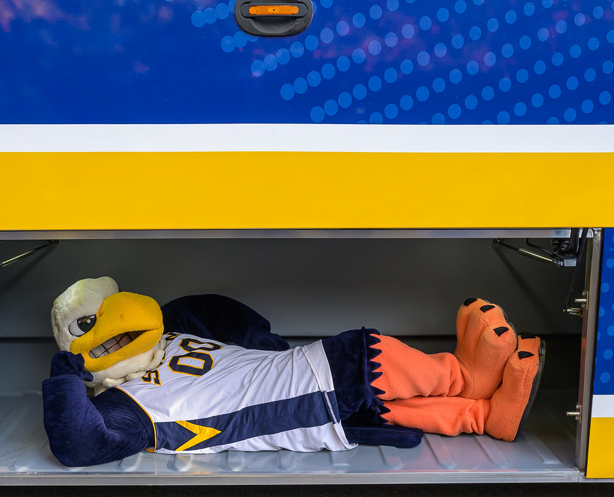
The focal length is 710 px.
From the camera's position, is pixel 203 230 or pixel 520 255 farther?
pixel 520 255

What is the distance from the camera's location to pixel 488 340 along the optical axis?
2.63 meters

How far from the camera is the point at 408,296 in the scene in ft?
11.2

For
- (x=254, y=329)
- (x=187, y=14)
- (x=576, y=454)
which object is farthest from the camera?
(x=254, y=329)

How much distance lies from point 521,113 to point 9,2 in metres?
1.47

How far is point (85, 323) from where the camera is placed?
8.75 ft

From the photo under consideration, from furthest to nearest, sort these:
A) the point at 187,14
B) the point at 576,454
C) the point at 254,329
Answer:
the point at 254,329, the point at 576,454, the point at 187,14

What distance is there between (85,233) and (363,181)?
832 mm

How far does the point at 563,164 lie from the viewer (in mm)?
2119

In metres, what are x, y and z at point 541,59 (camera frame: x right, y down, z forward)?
(0.66, -0.53, 2.09)

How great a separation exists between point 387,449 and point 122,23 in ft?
5.41

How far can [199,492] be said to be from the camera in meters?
2.72

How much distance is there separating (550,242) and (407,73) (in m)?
1.37

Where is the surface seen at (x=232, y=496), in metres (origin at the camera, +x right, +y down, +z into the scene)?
(-0.29, 0.96, 2.69)

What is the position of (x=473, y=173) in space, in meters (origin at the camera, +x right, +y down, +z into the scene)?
(0.48, -0.21, 2.10)

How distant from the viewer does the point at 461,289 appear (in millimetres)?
3434

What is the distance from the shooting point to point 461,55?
81.6 inches

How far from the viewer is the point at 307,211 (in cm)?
208

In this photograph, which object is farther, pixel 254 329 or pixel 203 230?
pixel 254 329

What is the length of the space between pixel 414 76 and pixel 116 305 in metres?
1.36

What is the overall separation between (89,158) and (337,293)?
5.48ft

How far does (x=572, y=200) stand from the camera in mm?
2129

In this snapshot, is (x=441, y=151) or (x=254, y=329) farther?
(x=254, y=329)
